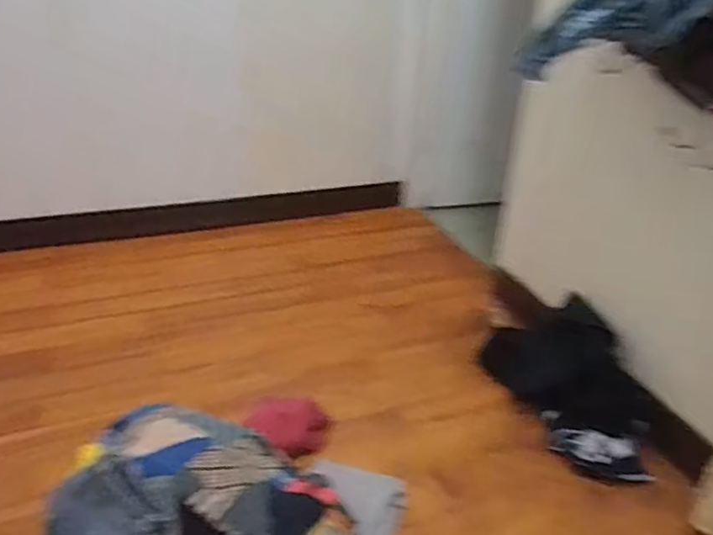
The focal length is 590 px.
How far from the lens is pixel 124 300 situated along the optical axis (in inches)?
57.49

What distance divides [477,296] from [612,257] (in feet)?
1.500

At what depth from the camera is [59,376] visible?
1296 mm

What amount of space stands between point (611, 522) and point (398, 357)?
56.0cm

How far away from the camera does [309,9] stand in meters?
1.671

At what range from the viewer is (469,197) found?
6.913 feet

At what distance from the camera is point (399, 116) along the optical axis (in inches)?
75.84

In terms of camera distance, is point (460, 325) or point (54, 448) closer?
point (54, 448)

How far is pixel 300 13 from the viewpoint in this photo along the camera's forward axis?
166.4 centimetres

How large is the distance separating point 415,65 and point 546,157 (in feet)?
2.374

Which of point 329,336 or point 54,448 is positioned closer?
point 54,448

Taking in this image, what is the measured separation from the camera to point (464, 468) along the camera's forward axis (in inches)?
42.99

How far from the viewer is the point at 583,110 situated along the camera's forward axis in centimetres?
117.1

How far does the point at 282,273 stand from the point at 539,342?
69.4 cm

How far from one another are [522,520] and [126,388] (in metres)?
0.831

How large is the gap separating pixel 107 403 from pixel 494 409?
0.808 meters

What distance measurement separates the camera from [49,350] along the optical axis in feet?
4.409

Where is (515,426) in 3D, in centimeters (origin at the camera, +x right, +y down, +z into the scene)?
(32.8, 32.8, 119.8)

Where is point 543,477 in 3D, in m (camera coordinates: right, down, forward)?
(0.349, 0.391, 1.083)

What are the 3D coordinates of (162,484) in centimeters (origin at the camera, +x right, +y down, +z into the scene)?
(-27.9, 31.4, 86.7)

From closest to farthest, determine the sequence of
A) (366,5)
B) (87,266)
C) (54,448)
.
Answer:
(54,448) < (87,266) < (366,5)

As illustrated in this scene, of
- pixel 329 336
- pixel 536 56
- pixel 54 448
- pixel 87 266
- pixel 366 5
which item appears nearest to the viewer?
pixel 536 56

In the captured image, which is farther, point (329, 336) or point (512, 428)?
point (329, 336)
